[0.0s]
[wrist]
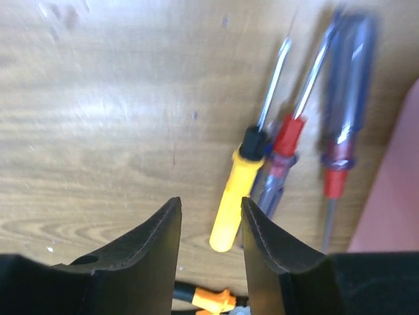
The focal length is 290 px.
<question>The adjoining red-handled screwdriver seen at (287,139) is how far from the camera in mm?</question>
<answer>164mm.</answer>
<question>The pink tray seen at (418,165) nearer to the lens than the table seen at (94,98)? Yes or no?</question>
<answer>Yes.</answer>
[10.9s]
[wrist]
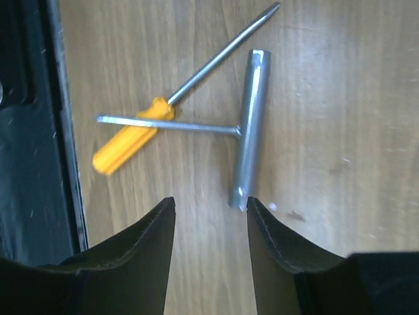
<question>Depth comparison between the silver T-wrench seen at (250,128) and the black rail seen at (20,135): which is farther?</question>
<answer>The black rail.</answer>
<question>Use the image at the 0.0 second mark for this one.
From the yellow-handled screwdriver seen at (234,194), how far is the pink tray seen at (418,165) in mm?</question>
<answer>100mm.</answer>
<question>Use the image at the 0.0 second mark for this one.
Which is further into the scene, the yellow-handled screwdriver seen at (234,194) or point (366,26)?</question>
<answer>The yellow-handled screwdriver seen at (234,194).</answer>
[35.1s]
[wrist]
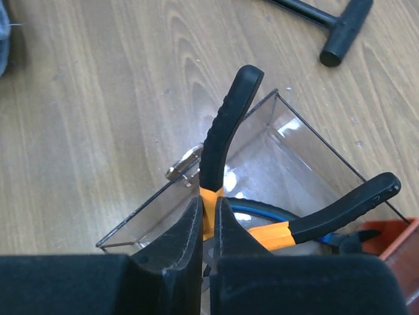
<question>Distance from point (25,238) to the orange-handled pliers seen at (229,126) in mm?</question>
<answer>233mm.</answer>
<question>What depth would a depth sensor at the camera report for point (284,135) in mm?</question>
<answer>263mm.</answer>
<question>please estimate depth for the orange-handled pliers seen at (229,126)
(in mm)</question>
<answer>125mm.</answer>
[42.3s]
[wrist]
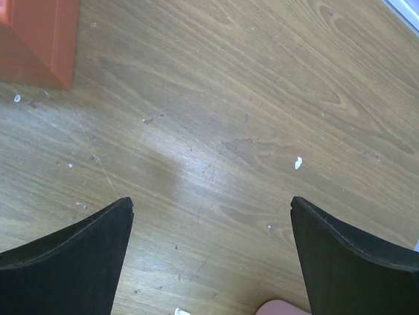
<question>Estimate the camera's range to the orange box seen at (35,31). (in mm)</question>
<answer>140mm.</answer>
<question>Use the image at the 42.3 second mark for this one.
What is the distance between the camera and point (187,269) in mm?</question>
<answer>283mm.</answer>
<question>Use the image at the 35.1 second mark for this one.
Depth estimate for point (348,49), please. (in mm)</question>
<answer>261mm.</answer>
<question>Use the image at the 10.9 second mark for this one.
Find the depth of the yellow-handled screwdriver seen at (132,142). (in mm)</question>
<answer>197mm.</answer>
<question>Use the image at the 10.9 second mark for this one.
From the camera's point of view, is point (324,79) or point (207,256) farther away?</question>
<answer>Point (207,256).</answer>
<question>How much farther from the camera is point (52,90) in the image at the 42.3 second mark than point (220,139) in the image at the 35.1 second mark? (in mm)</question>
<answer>116mm.</answer>
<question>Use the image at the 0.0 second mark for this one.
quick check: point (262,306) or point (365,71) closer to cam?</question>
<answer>Point (262,306).</answer>
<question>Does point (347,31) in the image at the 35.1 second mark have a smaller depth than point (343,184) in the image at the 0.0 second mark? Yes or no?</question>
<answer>No.</answer>
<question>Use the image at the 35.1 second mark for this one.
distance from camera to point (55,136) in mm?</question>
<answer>279mm.</answer>
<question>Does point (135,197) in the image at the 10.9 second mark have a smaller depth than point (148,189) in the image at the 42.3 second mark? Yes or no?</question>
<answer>Yes.</answer>
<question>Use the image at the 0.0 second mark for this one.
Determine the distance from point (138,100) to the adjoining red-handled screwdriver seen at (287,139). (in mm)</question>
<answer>91mm.</answer>
